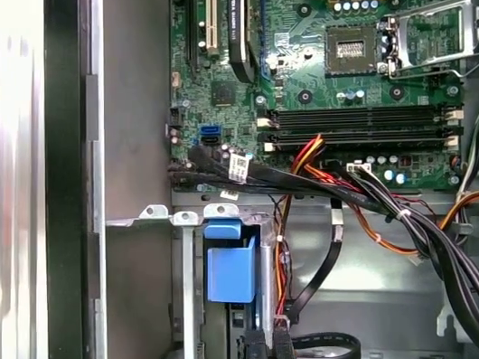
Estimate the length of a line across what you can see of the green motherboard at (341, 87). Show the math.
Real size ~ 24.3 cm
Opposite edges: (171, 87), (461, 87)
Apparent size = 461 - 171 = 290 px
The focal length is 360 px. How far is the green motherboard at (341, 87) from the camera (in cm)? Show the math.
Depth = focal length * real size / apparent size = 360 * 24.3 / 290 = 30.2 cm
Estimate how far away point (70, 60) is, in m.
0.17
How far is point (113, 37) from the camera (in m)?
0.23
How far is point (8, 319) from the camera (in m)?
0.37
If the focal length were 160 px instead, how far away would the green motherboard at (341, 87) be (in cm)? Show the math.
Depth = focal length * real size / apparent size = 160 * 24.3 / 290 = 13.4 cm
